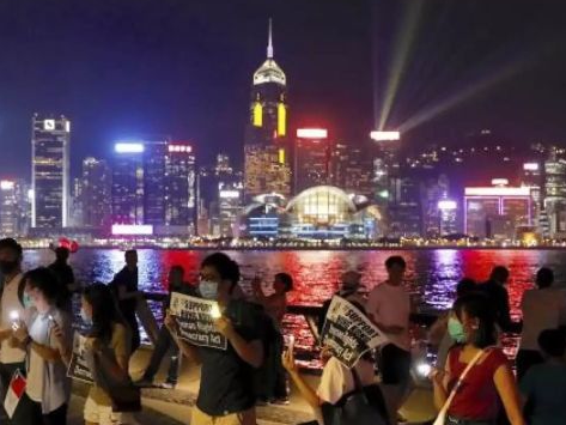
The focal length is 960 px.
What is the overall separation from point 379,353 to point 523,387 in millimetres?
3445

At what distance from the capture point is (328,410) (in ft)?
20.8

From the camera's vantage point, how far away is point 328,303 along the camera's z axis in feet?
22.9

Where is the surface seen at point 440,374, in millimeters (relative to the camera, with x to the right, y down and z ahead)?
(887, 910, 5363)

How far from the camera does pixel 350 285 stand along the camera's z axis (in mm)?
8848

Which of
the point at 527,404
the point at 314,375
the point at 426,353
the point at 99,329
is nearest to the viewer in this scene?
the point at 527,404

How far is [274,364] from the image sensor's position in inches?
303

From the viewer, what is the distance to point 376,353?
9.50 metres

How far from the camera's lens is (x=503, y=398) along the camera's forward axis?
4.98m

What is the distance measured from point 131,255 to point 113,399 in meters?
6.65

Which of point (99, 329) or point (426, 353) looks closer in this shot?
point (99, 329)

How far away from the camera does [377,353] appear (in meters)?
9.39

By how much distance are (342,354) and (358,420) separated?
0.43 metres

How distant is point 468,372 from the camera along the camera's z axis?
16.8 ft

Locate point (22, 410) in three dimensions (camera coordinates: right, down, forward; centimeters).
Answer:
(-203, 155, 783)

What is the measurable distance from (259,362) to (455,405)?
1.54 metres

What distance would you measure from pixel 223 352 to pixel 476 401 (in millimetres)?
1870

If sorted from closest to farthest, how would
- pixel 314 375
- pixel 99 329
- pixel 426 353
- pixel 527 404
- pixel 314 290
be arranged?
pixel 527 404 < pixel 99 329 < pixel 426 353 < pixel 314 375 < pixel 314 290

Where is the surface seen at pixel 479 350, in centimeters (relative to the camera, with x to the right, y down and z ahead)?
(107, 75, 518)

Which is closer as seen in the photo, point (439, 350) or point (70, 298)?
point (439, 350)

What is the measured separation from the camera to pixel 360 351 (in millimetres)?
6267

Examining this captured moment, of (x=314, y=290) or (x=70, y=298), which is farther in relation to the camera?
(x=314, y=290)

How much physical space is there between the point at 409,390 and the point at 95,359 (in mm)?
3521
